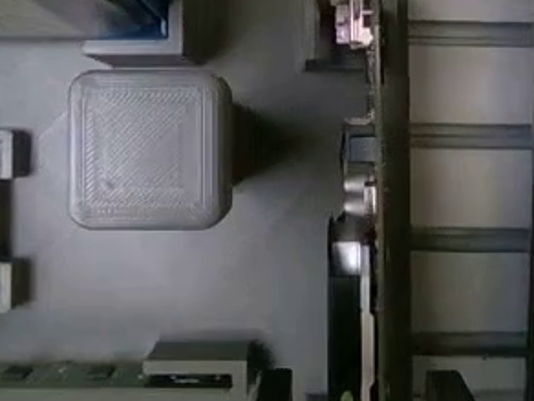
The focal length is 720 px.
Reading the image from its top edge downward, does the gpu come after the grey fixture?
no
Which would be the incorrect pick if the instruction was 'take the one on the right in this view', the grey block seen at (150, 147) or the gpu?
the grey block
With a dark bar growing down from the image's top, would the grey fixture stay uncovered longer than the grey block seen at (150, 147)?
yes
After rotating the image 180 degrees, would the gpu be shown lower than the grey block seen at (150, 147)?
no
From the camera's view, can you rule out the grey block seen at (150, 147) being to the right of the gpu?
yes
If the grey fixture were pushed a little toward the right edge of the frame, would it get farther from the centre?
no
